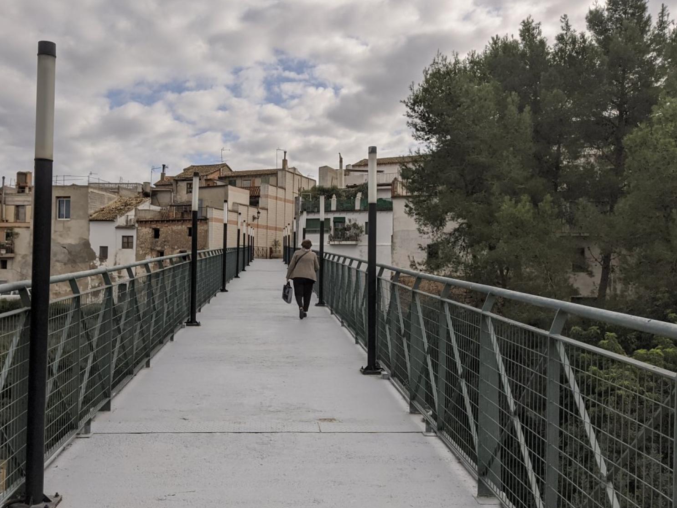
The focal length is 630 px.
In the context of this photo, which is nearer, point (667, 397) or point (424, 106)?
point (667, 397)

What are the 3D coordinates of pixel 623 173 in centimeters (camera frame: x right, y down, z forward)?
(1012, -286, 2307)

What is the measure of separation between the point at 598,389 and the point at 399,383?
3.45 metres

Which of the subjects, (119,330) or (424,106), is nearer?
(119,330)

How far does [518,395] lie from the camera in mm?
2873

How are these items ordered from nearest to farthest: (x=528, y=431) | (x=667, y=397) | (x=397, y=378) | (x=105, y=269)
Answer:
(x=667, y=397) → (x=528, y=431) → (x=105, y=269) → (x=397, y=378)

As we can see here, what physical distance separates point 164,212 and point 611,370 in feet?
147

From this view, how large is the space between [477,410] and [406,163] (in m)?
31.9

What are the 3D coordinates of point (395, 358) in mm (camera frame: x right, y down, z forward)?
(512, 956, 5773)

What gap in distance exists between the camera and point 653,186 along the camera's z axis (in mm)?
20261

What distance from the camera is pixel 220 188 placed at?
4729 centimetres

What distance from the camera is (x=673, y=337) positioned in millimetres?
1708

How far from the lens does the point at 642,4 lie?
85.5 ft

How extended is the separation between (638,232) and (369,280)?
17.5 meters

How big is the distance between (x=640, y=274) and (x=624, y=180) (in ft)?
12.0

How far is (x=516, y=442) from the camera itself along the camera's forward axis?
2.89 meters

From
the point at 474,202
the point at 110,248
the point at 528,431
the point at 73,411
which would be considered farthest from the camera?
the point at 110,248

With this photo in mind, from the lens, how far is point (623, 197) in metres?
22.0

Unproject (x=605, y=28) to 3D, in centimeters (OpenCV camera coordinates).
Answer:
(1092, -927, 2648)

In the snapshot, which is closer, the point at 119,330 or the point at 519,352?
the point at 519,352

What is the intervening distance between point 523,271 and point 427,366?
19.5 meters

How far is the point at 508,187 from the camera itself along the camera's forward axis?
2476cm

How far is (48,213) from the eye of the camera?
2733 mm
